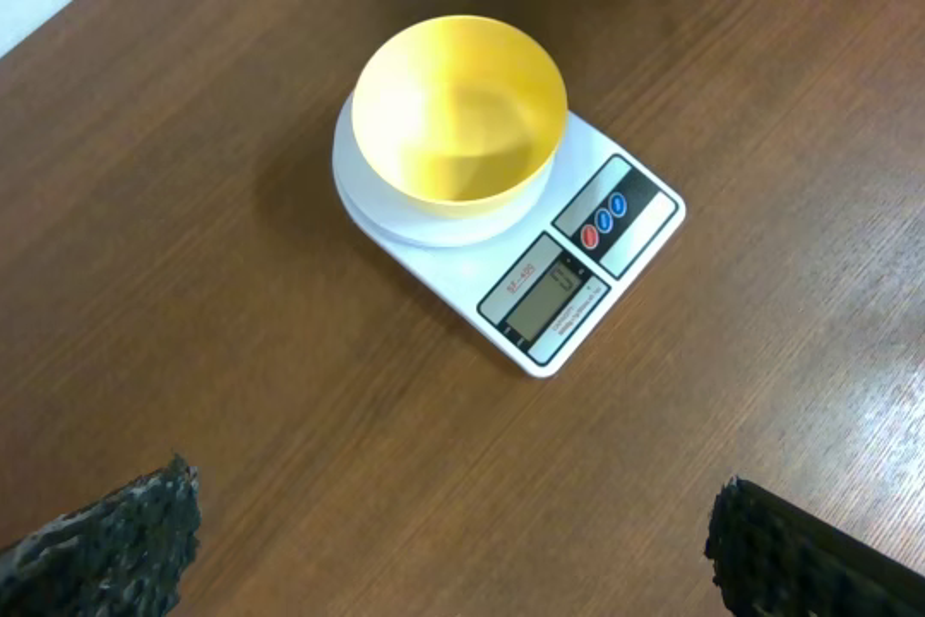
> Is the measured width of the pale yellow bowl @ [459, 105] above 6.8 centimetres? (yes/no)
yes
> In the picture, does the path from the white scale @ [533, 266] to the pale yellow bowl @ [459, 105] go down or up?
up
